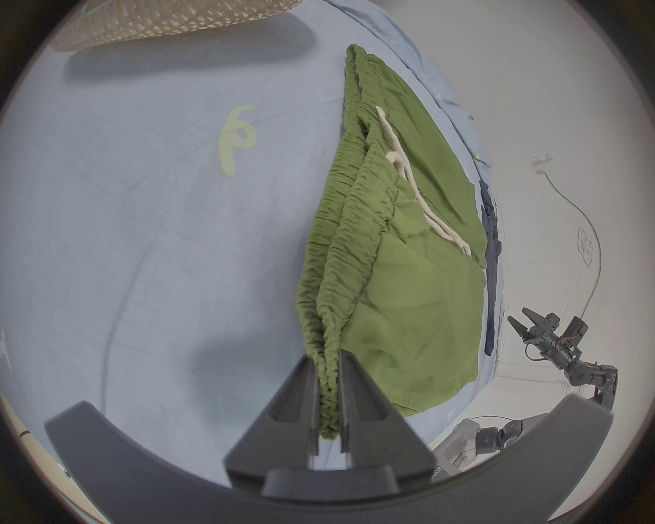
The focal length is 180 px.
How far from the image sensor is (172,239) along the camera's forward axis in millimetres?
61

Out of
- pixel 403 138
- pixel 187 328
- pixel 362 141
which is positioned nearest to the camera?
pixel 187 328

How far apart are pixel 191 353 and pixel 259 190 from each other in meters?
0.085

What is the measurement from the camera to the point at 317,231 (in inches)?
3.83

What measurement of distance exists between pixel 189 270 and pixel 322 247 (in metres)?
0.066

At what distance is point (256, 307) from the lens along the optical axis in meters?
0.080

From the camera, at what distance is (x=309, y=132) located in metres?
0.106

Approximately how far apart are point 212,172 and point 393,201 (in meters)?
0.108

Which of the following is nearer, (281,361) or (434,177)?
(281,361)

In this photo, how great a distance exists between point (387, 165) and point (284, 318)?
11.8 cm

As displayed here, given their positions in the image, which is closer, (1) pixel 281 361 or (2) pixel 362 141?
(1) pixel 281 361

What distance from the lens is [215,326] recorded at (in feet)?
0.224

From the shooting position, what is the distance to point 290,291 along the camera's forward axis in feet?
0.299

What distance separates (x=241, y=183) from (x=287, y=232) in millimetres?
36

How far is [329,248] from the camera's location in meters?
0.096

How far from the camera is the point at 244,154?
0.081 meters

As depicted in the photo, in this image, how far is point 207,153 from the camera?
2.75 inches

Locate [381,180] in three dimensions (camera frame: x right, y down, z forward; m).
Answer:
(0.035, -0.053, 0.107)

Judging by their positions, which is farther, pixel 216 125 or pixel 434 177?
pixel 434 177

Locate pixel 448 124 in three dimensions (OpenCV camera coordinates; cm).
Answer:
(39.4, -44.6, 41.2)

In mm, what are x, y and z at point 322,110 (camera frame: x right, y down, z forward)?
(-4, -122, 115)

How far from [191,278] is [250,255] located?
0.095 feet

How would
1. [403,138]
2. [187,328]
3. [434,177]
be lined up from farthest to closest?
1. [434,177]
2. [403,138]
3. [187,328]
